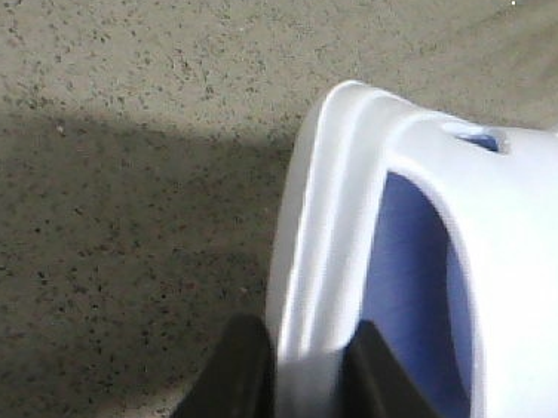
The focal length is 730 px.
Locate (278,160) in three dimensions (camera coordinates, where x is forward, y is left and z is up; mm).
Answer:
(361, 0, 24)

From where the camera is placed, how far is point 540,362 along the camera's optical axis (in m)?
0.164

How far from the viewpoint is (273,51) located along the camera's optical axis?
15.15 inches

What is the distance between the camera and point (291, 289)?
0.111m

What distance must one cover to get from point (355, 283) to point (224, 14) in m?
0.276

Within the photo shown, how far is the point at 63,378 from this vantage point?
248mm

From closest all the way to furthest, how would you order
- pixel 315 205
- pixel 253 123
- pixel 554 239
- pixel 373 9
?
pixel 315 205, pixel 554 239, pixel 253 123, pixel 373 9

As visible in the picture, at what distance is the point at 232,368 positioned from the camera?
3.77 inches

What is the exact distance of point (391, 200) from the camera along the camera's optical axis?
16.1 centimetres

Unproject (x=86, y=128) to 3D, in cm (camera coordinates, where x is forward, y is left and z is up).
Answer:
(28.1, 7.3, 3.1)

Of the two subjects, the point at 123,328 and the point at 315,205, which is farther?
the point at 123,328

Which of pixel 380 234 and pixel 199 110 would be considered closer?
pixel 380 234

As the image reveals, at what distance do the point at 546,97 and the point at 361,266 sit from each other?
0.636 meters

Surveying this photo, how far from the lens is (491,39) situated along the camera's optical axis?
2.049 ft

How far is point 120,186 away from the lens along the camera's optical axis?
286 millimetres

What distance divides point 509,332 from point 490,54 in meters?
0.510

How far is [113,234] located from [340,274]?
0.180m

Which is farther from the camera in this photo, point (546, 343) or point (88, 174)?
point (88, 174)

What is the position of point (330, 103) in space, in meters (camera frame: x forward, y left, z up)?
(0.139, -0.010, 0.020)

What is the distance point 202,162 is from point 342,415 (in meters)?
0.230

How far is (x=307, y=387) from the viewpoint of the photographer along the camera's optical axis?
0.333 feet

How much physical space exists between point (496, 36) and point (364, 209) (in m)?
0.569

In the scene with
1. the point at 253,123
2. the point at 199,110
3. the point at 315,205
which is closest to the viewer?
the point at 315,205
